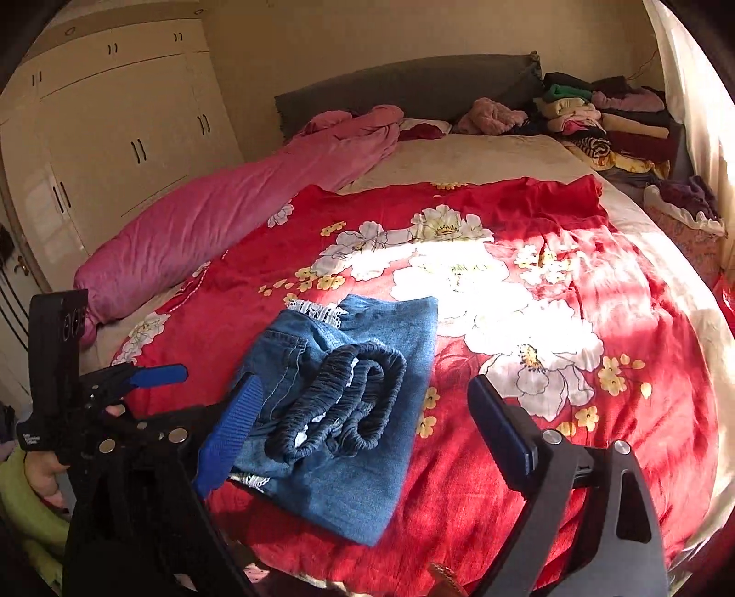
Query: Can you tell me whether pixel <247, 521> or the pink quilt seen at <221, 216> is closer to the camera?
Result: pixel <247, 521>
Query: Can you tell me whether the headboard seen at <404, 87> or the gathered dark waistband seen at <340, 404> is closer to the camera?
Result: the gathered dark waistband
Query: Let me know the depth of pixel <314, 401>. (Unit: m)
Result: 0.198 meters
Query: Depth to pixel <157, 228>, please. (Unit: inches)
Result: 20.7 inches
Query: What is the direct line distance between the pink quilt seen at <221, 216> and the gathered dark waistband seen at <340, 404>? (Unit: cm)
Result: 61.7 centimeters
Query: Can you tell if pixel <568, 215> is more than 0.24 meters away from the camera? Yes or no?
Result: yes
